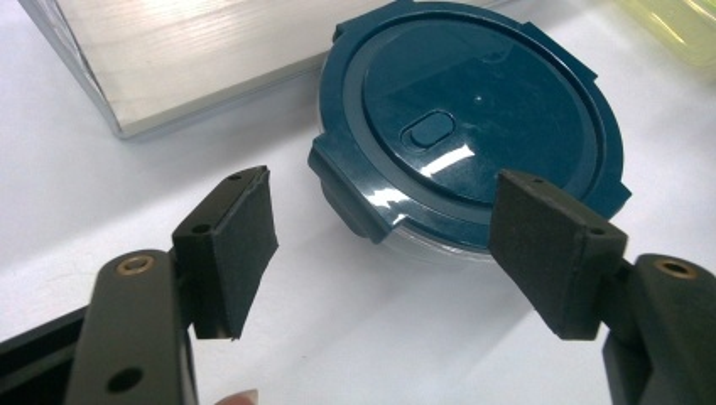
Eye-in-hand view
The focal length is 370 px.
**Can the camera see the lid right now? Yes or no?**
yes

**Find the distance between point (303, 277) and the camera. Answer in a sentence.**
It's about 19.3 centimetres away.

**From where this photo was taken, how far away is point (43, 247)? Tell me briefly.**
Roughly 18.1 centimetres from the viewpoint.

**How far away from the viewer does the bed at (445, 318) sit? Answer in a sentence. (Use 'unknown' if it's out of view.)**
unknown

